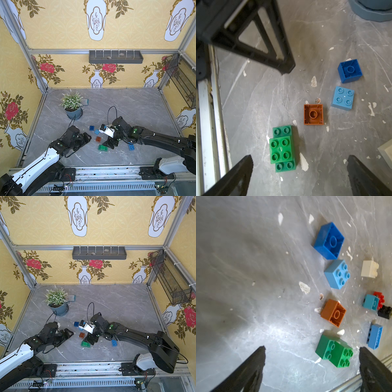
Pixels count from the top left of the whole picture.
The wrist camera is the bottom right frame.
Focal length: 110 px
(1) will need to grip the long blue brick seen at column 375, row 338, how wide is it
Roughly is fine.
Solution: 4cm
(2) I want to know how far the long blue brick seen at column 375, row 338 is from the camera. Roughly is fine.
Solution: 31cm
